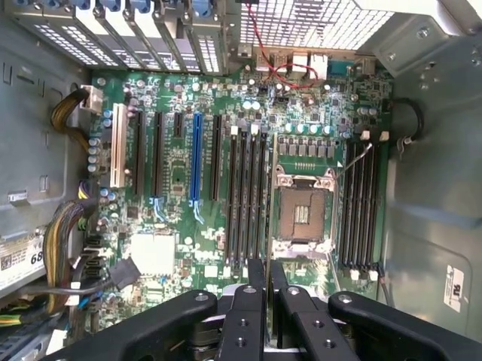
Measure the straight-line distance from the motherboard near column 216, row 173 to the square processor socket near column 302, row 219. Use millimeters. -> 105
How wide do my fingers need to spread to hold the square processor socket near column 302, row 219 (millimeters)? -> 47
